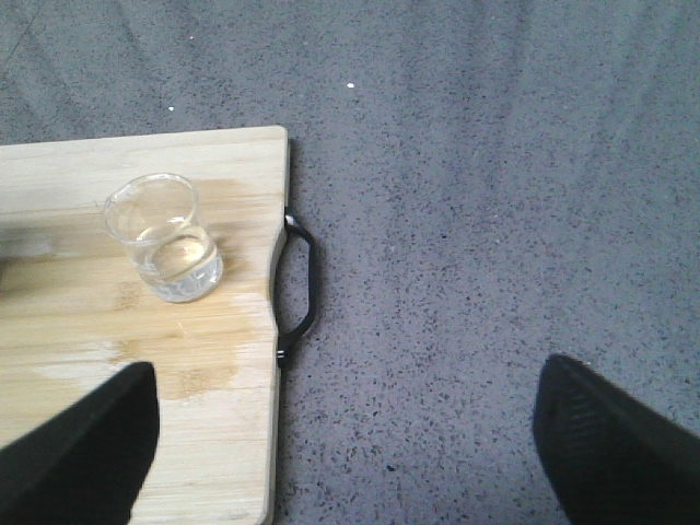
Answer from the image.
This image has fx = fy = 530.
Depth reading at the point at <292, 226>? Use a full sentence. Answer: The depth at the point at <292, 226> is 35.1 cm.
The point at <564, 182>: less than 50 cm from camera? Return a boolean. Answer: True
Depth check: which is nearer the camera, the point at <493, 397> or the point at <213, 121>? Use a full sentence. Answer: In this photo, of the point at <493, 397> and the point at <213, 121>, the one closer to the camera is the point at <493, 397>.
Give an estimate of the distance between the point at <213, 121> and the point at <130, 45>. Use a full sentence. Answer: The distance from the point at <213, 121> to the point at <130, 45> is 15.8 cm.
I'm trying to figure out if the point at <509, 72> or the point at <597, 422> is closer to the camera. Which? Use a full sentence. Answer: Between the point at <597, 422> and the point at <509, 72>, the nearer to the camera turns out to be the point at <597, 422>.
